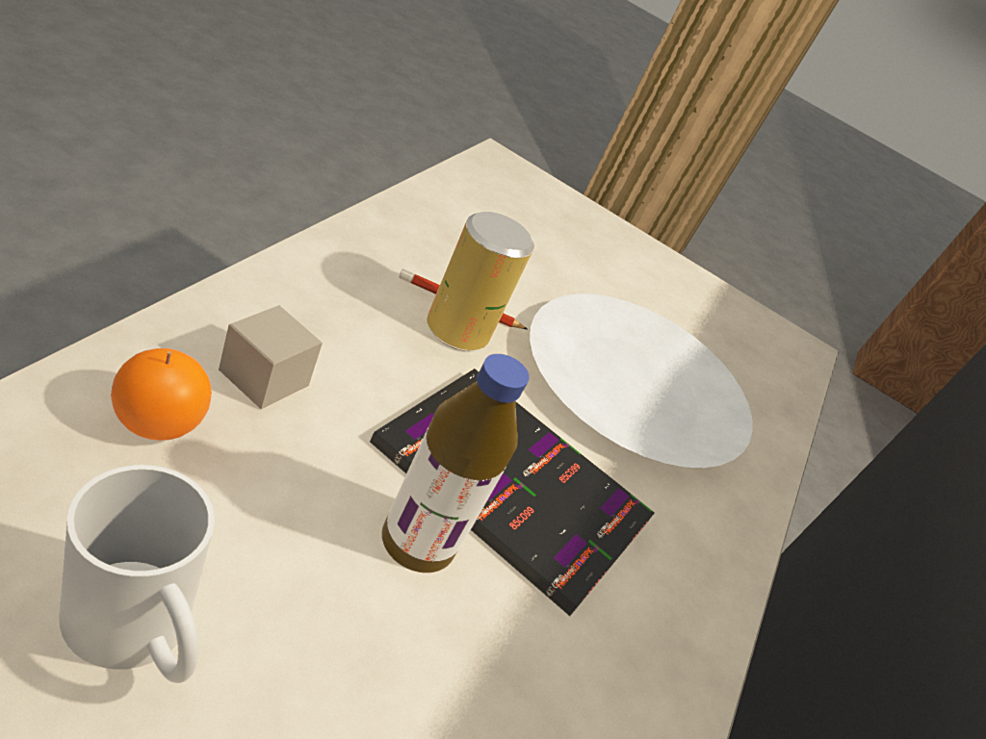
Input: How far away from the viewer does the can at <480, 280> sit in inches? No need to be exact. Tell me briefly.
Output: 29 inches.
Input: Depth estimate for the plate at <641, 380>, please. Measure in inches. No need to be exact. Tell me briefly.
Output: Maybe 34 inches.
Input: Estimate depth: pixel <84, 623>. Measure in inches. No need to be exact. Tell me briefly.
Output: Maybe 18 inches.
Input: The book at <538, 503> or the mug at <135, 538>, farther from camera? Tell me briefly.
Output: Farther: the book
